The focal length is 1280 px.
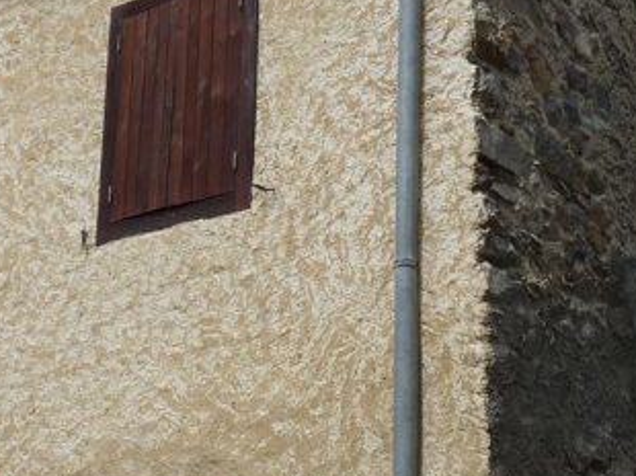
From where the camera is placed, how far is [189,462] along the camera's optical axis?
5.11 meters

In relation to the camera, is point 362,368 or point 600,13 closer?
point 362,368

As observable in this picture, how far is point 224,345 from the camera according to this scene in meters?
5.16

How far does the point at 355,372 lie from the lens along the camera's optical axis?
471 cm

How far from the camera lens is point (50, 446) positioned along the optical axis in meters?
5.64

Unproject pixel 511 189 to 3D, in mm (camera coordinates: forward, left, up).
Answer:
(4803, -727, 181)

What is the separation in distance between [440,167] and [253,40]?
51.2 inches

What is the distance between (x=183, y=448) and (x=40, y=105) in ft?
7.09

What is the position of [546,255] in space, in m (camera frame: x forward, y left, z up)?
(4.91, -0.88, -0.07)

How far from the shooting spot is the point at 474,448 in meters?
4.32

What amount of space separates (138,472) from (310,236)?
3.98 ft

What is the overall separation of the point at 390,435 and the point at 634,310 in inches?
57.9

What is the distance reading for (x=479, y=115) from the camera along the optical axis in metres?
4.72

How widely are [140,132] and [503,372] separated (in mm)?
2275

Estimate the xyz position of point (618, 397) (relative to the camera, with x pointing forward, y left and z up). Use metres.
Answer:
(5.16, -1.21, -0.64)

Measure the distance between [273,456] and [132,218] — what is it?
147 cm

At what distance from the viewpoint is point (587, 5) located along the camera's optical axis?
224 inches

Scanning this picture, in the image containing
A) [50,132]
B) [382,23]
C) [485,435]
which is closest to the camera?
[485,435]

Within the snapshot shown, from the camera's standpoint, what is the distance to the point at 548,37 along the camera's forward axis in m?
5.30

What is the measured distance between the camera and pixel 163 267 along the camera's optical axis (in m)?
5.53

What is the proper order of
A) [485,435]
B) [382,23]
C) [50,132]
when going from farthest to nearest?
1. [50,132]
2. [382,23]
3. [485,435]

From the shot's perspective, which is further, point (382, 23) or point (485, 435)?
point (382, 23)
